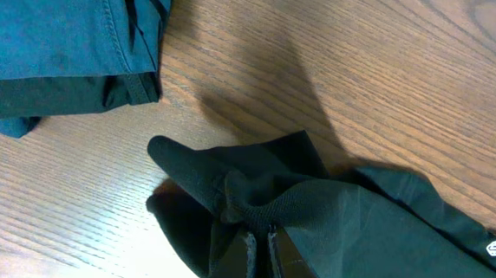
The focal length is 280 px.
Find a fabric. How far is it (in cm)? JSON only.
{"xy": [370, 224], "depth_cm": 31.0}
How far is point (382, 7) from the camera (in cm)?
33.0
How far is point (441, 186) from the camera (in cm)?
33.9
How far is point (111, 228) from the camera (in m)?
0.277
